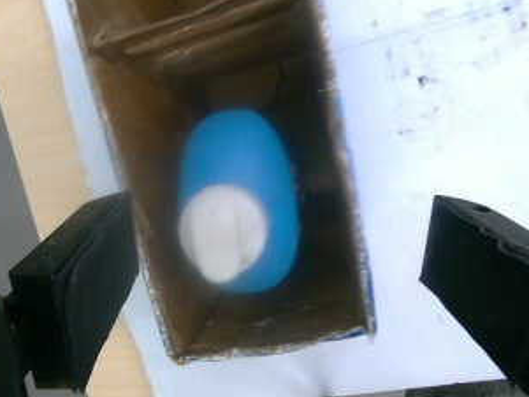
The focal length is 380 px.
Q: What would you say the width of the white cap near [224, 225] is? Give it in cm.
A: about 3.2 centimetres
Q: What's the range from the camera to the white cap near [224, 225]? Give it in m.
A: about 0.136 metres
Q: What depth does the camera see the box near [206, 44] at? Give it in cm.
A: about 21.3 centimetres
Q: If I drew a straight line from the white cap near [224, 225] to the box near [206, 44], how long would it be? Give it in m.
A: about 0.122 metres
